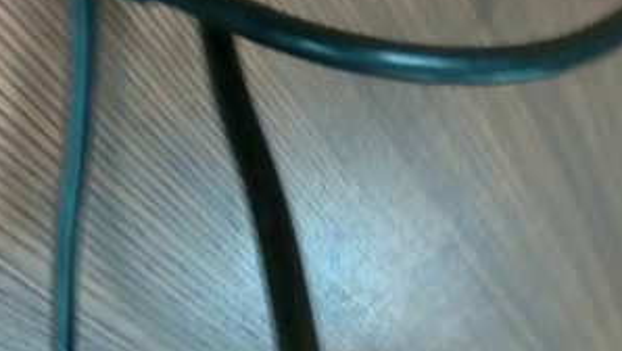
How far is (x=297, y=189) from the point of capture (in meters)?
0.196

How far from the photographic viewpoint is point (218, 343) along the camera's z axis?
21.2 centimetres

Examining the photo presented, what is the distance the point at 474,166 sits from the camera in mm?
226

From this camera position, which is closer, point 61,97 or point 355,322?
point 61,97

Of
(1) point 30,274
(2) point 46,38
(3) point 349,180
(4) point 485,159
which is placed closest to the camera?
(2) point 46,38

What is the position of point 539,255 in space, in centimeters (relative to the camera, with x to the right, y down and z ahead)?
(9.1, 3.2, 26.7)

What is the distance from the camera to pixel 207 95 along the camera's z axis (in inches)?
6.70

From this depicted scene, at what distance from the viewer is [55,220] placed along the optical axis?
16.8 cm

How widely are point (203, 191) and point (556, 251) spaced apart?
15.8 centimetres

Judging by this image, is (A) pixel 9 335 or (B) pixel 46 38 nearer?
(B) pixel 46 38

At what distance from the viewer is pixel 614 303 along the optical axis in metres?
0.314

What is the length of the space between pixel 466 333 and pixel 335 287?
7.7cm

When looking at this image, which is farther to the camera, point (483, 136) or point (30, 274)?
point (483, 136)

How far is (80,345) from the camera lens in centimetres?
18.9

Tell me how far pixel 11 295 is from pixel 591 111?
19.5 cm

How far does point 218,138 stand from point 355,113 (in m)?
0.041

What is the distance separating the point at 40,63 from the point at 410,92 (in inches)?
3.97

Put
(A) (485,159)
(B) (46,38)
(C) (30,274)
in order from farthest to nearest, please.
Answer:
(A) (485,159) > (C) (30,274) > (B) (46,38)

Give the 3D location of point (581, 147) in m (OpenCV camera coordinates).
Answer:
(0.099, -0.010, 0.246)

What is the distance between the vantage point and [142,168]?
0.564 ft

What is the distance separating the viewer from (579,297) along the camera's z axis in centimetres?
29.7

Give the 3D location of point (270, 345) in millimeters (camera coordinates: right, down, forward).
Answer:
(-13, 57, 224)

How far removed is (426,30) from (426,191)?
0.056 meters
